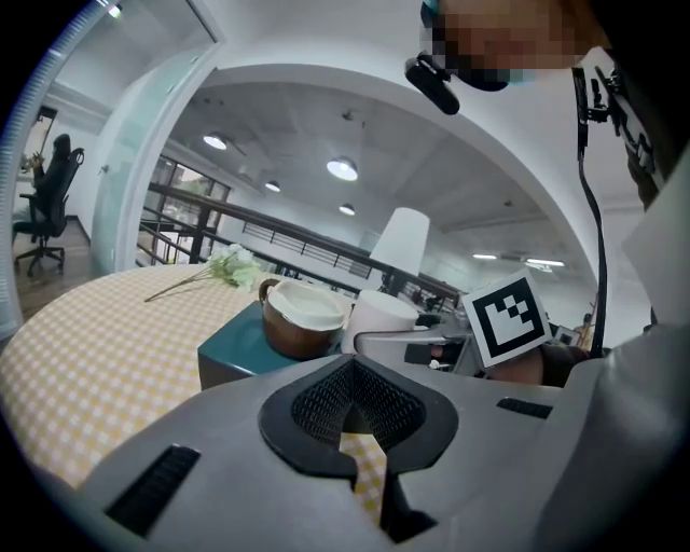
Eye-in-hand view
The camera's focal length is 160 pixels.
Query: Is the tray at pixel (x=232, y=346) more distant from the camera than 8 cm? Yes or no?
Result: yes
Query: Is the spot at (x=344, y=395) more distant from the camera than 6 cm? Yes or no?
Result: yes
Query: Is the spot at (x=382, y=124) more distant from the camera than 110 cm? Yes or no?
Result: yes
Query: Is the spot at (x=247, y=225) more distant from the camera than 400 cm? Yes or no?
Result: yes
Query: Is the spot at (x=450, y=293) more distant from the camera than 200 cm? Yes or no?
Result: no
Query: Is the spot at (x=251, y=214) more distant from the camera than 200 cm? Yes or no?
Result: no
